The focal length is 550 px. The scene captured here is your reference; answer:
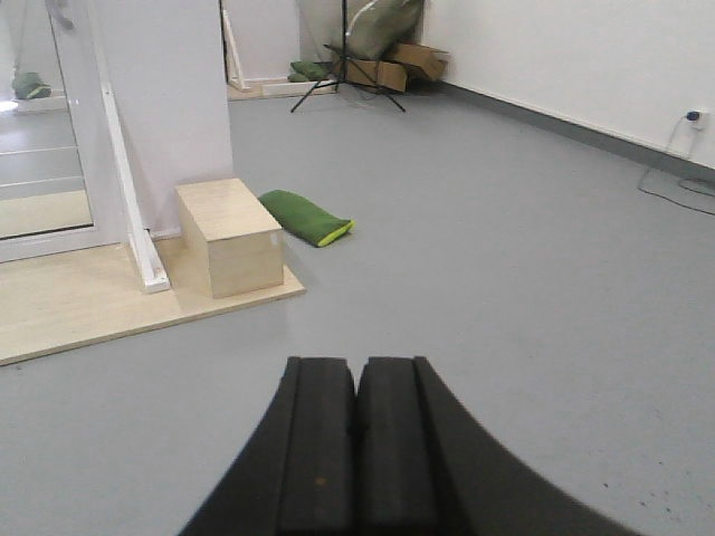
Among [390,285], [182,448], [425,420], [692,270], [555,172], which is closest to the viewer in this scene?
[425,420]

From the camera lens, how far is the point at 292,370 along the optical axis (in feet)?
0.500

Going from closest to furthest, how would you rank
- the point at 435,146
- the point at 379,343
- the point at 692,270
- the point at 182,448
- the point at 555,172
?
1. the point at 182,448
2. the point at 379,343
3. the point at 692,270
4. the point at 555,172
5. the point at 435,146

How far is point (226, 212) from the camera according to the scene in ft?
5.970

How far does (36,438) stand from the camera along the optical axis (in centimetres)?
124.8

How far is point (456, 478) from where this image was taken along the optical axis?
9.1 centimetres

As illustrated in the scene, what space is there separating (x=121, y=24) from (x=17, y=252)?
2.774ft

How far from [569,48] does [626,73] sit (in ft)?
1.426

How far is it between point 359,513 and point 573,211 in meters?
2.586

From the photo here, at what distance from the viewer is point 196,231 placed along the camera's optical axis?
177.3 cm

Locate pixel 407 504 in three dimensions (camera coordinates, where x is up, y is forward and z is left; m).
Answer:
(-0.044, 0.097, -0.009)

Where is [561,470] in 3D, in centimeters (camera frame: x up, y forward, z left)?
(-48.6, 121.8, -44.7)

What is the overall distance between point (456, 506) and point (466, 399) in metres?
1.370

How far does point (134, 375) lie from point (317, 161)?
1.807 metres

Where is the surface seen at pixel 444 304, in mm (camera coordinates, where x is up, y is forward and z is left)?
(-178, 1788, -282)

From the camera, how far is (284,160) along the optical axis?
302.3 centimetres

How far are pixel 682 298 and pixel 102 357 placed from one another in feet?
5.950

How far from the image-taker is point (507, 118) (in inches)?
153.28

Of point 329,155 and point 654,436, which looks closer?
point 654,436

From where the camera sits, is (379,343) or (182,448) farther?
(379,343)

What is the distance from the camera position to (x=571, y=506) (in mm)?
89

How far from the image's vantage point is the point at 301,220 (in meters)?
2.195

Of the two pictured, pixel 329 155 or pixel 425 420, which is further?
pixel 329 155
